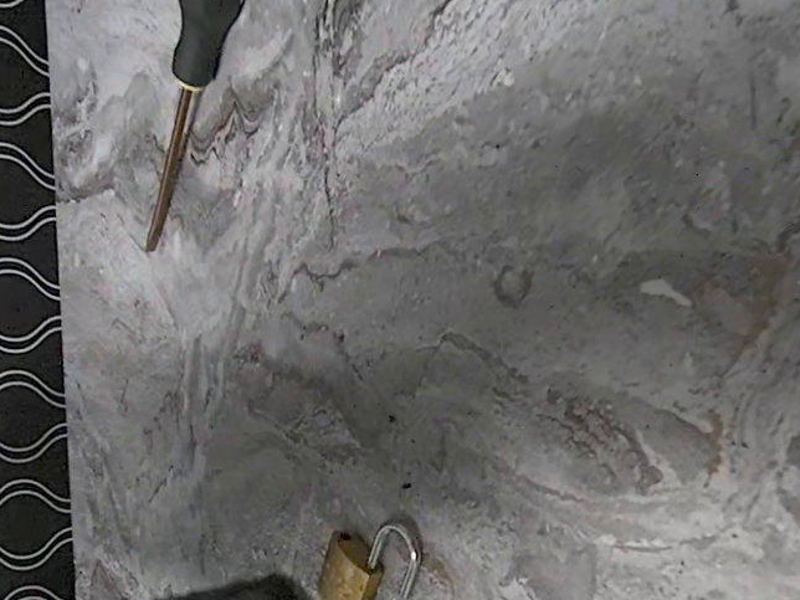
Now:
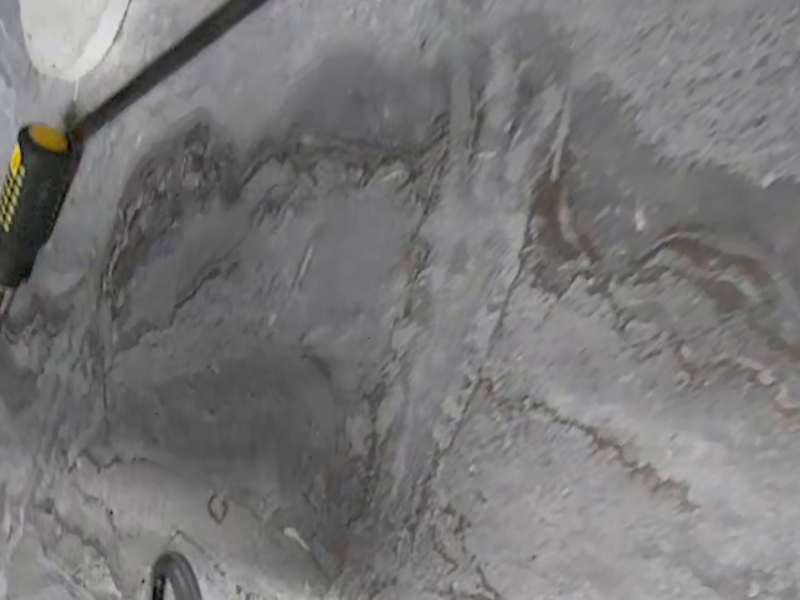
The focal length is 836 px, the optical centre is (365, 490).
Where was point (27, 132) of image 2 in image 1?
out of view
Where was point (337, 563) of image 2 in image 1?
[751, 314]
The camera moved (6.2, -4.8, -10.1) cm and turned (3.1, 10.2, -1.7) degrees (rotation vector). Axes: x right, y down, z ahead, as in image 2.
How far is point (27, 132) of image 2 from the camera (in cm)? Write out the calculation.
Same point in image 1: out of view, so can't triangulate
Depth by eye ≈ 41.0 cm
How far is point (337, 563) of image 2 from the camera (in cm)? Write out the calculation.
Same point in image 1: (751, 314)
Lens distortion: small, but non-square pixels can throw off triangulation
Depth by eye ≈ 29.6 cm
